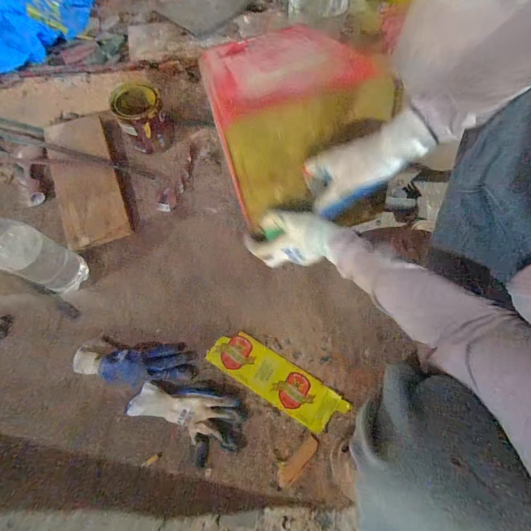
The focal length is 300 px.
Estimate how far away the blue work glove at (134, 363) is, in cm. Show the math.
Edge pixels: (72, 363), (196, 366)
Real size ≈ 23.2 cm
Size in pixels = sqrt((196 - 72)^2 + (366 - 363)^2) = 124 px
Depth = focal length * real size / size in pixels = 300 * 23.2 / 124 = 56.1 cm
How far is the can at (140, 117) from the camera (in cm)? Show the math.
Edge pixels: (127, 82), (153, 153)
Real size ≈ 18.3 cm
Size in pixels = sqrt((153 - 127)^2 + (153 - 82)^2) = 76 px
Depth = focal length * real size / size in pixels = 300 * 18.3 / 76 = 72.2 cm
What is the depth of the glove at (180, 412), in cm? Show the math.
Edge pixels: (145, 381), (238, 449)
Real size ≈ 20.5 cm
Size in pixels = sqrt((238 - 145)^2 + (449 - 381)^2) = 115 px
Depth = focal length * real size / size in pixels = 300 * 20.5 / 115 = 53.5 cm
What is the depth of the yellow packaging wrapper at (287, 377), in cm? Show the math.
Edge pixels: (216, 340), (332, 418)
Real size ≈ 26.8 cm
Size in pixels = sqrt((332 - 216)^2 + (418 - 340)^2) = 140 px
Depth = focal length * real size / size in pixels = 300 * 26.8 / 140 = 57.4 cm
